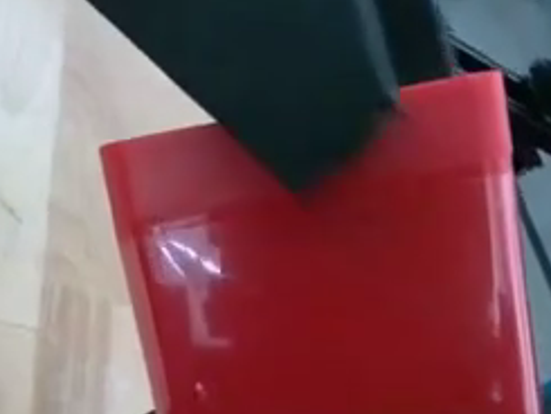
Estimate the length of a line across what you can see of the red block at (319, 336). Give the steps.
Actual size ≈ 4.4 cm
Edge pixels: (148, 361), (524, 308)
Size in pixels = √((524 - 148)² + (361 - 308)²) = 380 px
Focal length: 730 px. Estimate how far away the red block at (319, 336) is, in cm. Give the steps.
Depth = focal length · actual size / size in pixels = 730 · 4.4 / 380 = 8.5 cm
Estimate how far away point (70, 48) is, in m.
0.35
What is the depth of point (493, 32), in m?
3.23
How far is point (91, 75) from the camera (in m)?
0.35
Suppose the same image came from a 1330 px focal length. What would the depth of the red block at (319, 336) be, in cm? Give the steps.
Depth = focal length · actual size / size in pixels = 1330 · 4.4 / 380 = 15.4 cm
